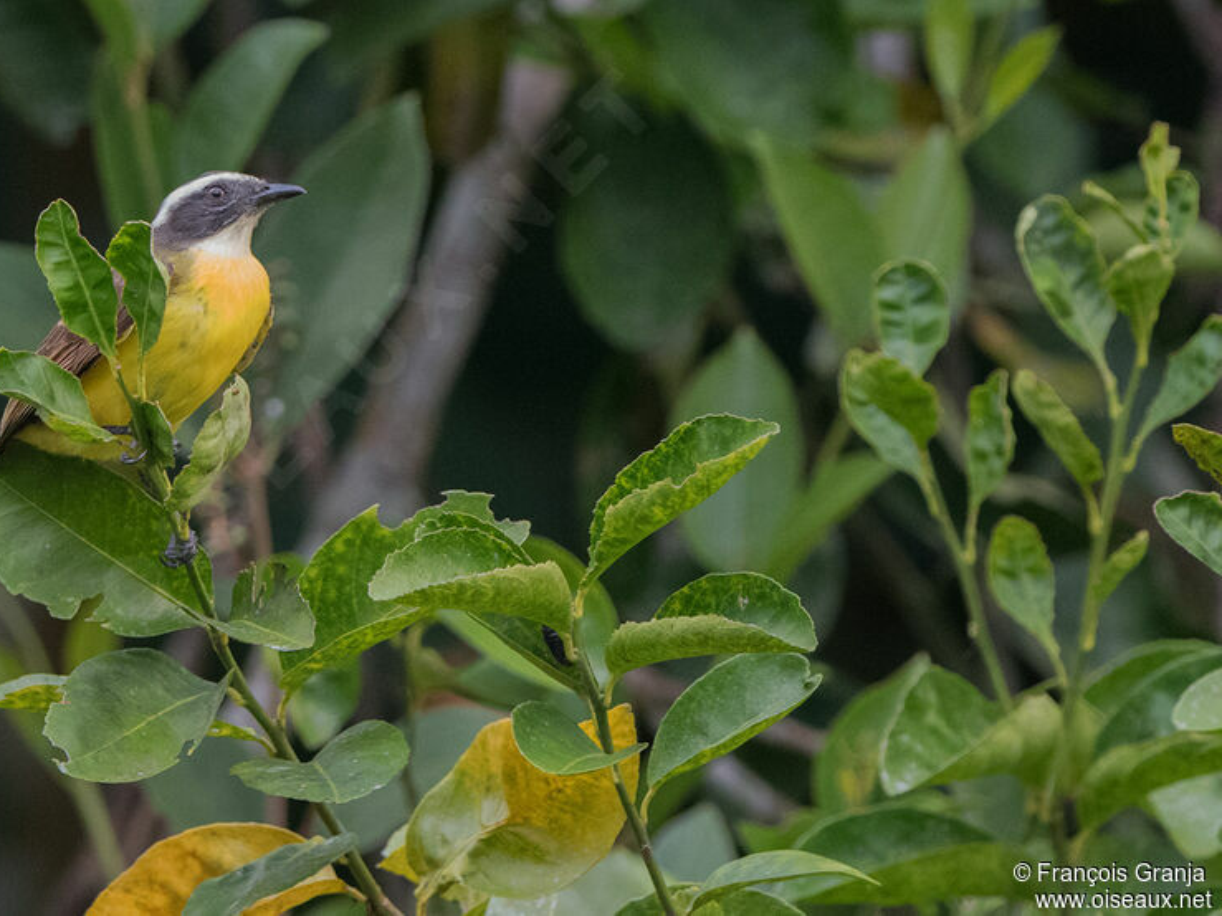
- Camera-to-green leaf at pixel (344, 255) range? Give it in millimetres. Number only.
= 981
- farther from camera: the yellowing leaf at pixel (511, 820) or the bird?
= bird
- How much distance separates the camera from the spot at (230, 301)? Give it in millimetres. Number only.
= 817
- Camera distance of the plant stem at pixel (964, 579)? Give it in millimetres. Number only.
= 826
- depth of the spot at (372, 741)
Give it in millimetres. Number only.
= 676
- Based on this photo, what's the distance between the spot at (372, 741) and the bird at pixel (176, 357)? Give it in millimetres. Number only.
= 185
